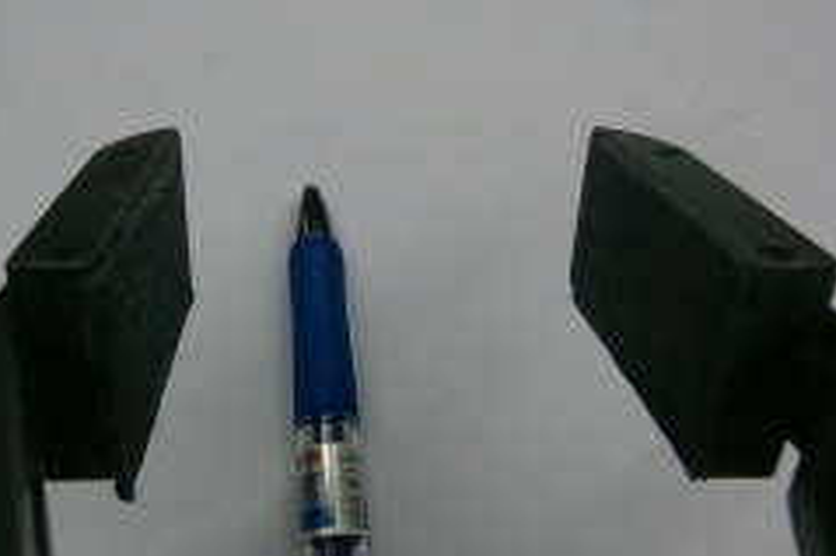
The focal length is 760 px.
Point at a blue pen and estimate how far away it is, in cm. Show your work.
Position in the image: (327, 403)
Edge pixels: (294, 414), (357, 411)
Span in the image = √((357 - 294)² + (414 - 411)²) = 63 px
True span ≈ 1.1 cm
Depth = focal length × true span / span in the image = 760 × 1.1 / 63 = 13.3 cm
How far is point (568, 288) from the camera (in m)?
0.160
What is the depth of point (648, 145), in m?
0.098
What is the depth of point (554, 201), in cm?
17.3
